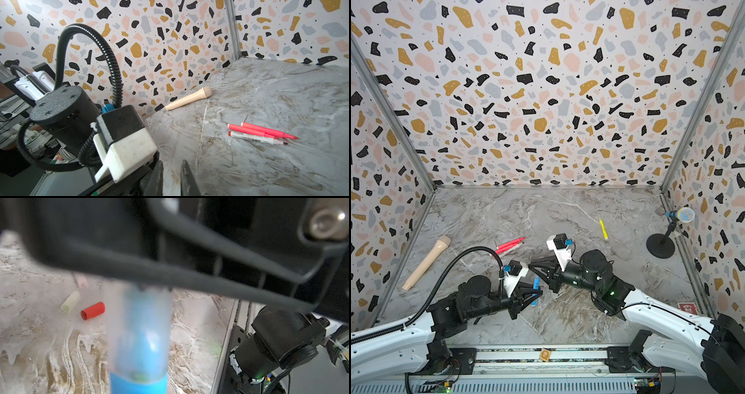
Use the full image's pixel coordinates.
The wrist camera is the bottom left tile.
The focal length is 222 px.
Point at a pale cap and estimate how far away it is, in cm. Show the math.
Position in the image: (70, 302)
Endpoints: (63, 311), (79, 292)
Size in the image = √((79 - 63)² + (311 - 292)²) = 25 px
Actual size ≈ 4.2 cm
Distance = focal length × actual size / size in the image = 222 × 4.2 / 25 = 37.3 cm
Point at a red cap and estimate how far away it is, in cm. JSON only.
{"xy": [93, 311], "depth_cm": 34.8}
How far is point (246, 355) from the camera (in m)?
0.38
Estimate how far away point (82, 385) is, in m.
0.28
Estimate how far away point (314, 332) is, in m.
0.30
